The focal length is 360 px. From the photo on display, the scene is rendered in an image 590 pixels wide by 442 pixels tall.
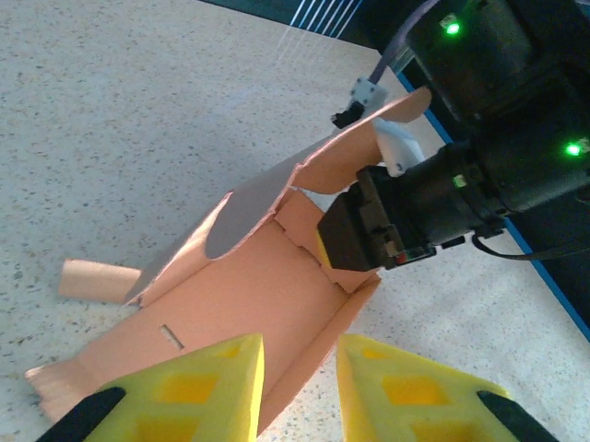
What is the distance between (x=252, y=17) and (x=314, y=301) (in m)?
0.442

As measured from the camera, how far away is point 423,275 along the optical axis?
0.411 meters

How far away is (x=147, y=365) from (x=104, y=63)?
0.905ft

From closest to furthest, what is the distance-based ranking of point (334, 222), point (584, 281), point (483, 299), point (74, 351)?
point (74, 351), point (334, 222), point (483, 299), point (584, 281)

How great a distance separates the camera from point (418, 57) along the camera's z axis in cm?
19.6

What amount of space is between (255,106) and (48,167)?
0.231 m

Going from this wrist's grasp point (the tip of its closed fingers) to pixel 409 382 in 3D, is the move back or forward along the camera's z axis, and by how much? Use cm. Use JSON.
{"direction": "back", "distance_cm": 2.3}

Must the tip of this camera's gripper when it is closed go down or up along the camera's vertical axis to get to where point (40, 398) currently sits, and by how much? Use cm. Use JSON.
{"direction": "down", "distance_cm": 5.8}

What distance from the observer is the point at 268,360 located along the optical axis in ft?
0.856

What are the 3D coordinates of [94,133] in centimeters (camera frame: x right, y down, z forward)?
(-16.1, -7.0, 28.6)

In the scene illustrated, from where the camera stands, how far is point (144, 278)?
0.229 meters

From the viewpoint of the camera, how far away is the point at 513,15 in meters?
0.166

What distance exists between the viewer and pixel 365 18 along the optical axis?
65.1cm

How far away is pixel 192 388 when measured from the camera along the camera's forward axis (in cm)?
7.1

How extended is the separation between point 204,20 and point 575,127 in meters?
0.438

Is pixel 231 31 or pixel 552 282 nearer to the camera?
pixel 231 31

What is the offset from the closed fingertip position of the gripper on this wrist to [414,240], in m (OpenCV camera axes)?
(0.076, -0.021, 0.138)

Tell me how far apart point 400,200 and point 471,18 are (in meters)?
0.108

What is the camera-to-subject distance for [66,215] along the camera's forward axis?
241 mm

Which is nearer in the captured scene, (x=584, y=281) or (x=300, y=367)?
(x=300, y=367)

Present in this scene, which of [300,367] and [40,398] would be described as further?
[300,367]

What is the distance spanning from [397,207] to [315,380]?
14.5 centimetres

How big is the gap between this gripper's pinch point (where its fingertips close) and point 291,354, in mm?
192

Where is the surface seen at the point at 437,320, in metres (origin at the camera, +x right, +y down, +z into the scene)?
(0.152, 0.107, 0.382)

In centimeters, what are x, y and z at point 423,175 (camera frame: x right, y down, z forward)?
(8.2, -2.9, 22.7)

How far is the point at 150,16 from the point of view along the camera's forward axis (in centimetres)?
40.7

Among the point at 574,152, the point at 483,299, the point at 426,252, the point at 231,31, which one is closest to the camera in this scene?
the point at 574,152
